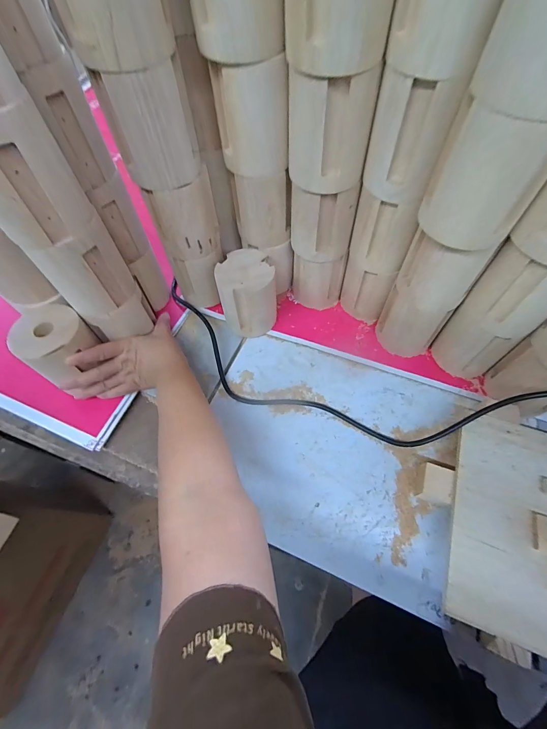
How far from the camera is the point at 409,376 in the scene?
44.2 cm

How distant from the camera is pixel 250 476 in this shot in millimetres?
379

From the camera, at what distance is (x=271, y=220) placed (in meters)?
0.399

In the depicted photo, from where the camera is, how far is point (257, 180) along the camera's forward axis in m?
0.355

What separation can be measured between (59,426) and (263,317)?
1.012 ft

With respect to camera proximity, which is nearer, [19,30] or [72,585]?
[19,30]

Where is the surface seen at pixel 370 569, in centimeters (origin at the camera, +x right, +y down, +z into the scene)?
(10.3, 21.6, 33.4)

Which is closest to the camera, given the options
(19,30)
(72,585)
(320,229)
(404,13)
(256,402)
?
(404,13)

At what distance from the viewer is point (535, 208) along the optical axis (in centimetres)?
25.6

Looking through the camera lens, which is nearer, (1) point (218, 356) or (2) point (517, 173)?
(2) point (517, 173)

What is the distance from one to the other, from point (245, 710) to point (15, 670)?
1054 mm

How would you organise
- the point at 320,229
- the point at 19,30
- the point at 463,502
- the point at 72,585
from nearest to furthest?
the point at 19,30, the point at 463,502, the point at 320,229, the point at 72,585

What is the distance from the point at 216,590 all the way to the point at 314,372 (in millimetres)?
300

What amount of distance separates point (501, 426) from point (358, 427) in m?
0.162

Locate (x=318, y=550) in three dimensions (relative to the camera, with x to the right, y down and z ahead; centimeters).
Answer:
(4.9, 20.1, 34.2)

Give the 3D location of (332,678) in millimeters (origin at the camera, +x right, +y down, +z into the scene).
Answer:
(77, 414, 416)

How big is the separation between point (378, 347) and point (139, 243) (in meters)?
0.364

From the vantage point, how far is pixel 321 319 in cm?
49.6

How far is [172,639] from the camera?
0.187m

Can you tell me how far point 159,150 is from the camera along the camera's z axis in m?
0.303

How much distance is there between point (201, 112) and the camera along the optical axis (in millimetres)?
342

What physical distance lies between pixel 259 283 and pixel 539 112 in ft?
0.928

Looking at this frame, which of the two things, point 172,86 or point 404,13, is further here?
point 172,86
